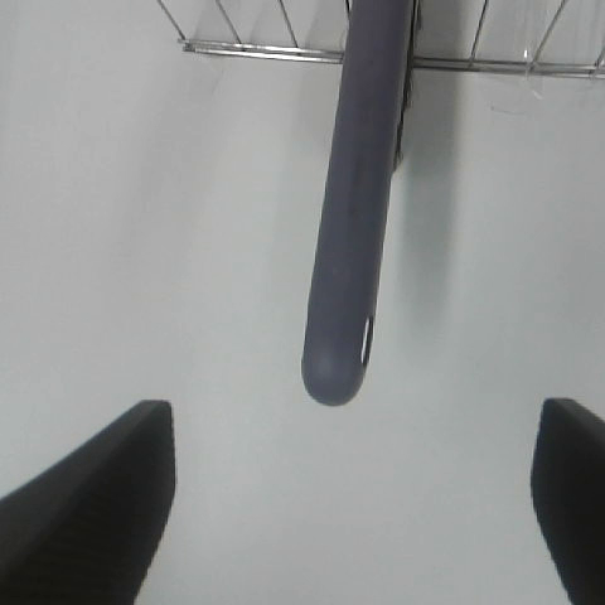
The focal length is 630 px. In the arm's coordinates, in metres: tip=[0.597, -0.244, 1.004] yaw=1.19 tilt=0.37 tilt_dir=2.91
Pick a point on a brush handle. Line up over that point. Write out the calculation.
Brush handle: pixel (373, 72)
Spot straight below the gripper: (365, 356)
Offset right in the picture ≈ 0.003 m
Offset up in the picture ≈ 0.123 m
Picture right, in the arm's axes = (cos(yaw), sin(yaw)) = (cos(1.19), sin(1.19)) = (0.372, 0.928)
Picture up, in the arm's axes = (-sin(yaw), cos(yaw)) = (-0.928, 0.372)
Move = offset right · picture right + offset up · picture up = 0.003 · (0.372, 0.928) + 0.123 · (-0.928, 0.372) = (-0.113, 0.049) m
Target = tip + move = (0.597, -0.244) + (-0.113, 0.049) = (0.484, -0.195) m
Length of the move = √((-0.113)² + 0.049²) = 0.123 m
Already lined up (within 0.02 m)? 0.123 ≥ 0.02, so no
